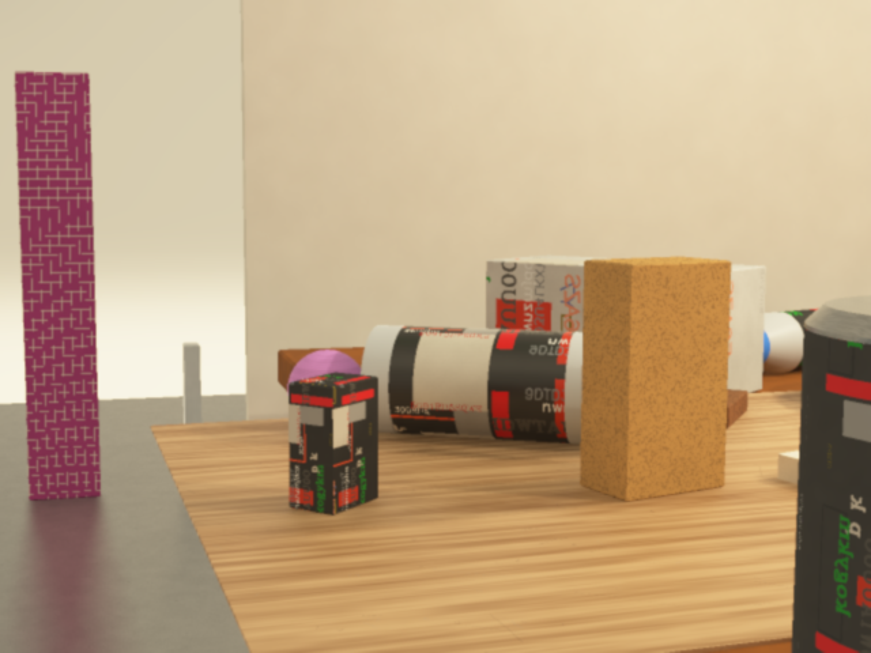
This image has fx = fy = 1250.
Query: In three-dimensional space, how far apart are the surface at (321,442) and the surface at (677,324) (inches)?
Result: 6 inches
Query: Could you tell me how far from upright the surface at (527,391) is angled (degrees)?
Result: 4 deg
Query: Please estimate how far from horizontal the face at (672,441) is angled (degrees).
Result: 90 deg
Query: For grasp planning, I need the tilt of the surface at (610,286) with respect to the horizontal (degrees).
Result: 90 deg
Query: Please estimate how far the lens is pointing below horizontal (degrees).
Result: 7 deg
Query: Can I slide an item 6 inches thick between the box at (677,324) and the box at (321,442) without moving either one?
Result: no
